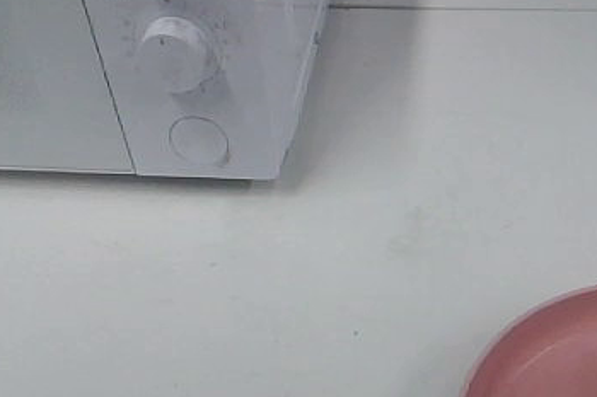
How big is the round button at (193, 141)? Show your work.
Real size ≈ 3.4 cm
Edges: (171, 141), (227, 141)
Apparent size = 227 - 171 = 56 px
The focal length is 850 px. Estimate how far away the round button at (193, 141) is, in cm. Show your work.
Distance = focal length × real size / apparent size = 850 × 3.4 / 56 = 51.6 cm
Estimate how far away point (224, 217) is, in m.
0.519
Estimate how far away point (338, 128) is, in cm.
57.3
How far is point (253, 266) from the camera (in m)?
0.488
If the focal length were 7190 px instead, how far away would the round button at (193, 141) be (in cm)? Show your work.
Distance = focal length × real size / apparent size = 7190 × 3.4 / 56 = 436.5 cm
